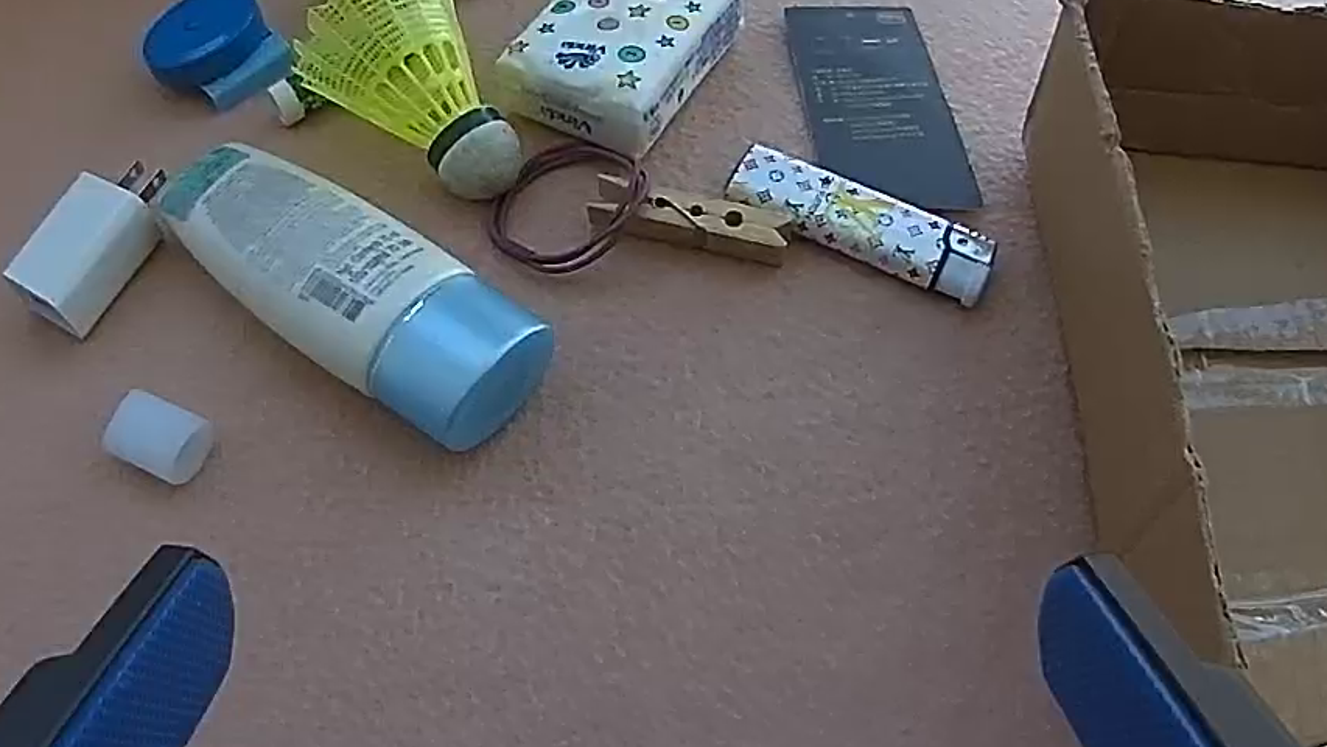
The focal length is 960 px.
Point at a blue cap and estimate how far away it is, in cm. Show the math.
Location: (467, 355)
Opposite edges: (415, 425), (506, 297)
Size in the image = √((506 - 415)² + (425 - 297)²) = 157 px
Real size ≈ 4.0 cm
Distance = focal length · real size / size in the image = 960 · 4.0 / 157 = 24.5 cm
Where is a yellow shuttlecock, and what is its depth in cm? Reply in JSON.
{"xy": [380, 53], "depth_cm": 28.3}
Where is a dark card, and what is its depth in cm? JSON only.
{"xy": [881, 123], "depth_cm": 30.7}
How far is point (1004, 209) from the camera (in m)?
0.285
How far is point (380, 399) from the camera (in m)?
0.241
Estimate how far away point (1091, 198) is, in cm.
22.7
